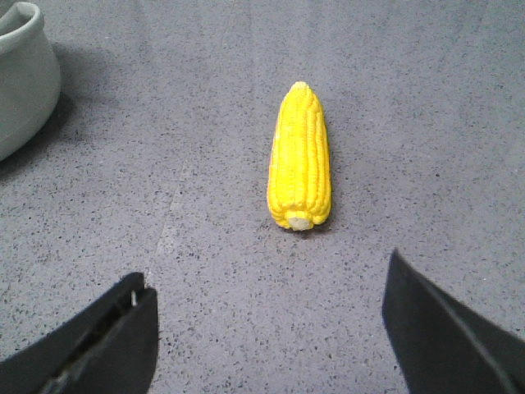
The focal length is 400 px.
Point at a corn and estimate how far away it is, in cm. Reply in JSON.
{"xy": [299, 190], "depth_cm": 30.6}
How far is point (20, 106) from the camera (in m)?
0.36
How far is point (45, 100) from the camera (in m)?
0.39
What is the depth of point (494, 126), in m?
0.42
